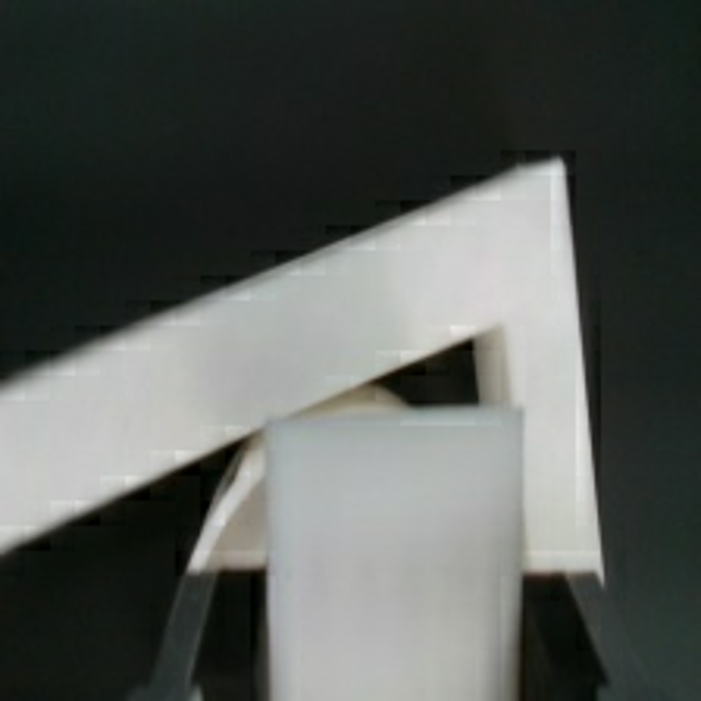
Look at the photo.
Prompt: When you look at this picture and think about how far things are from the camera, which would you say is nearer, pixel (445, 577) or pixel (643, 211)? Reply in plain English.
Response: Pixel (445, 577) is closer to the camera.

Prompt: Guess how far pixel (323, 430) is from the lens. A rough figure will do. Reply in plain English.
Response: 74 mm or so.

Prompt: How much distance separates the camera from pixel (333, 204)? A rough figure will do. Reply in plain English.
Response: 152 mm or so.

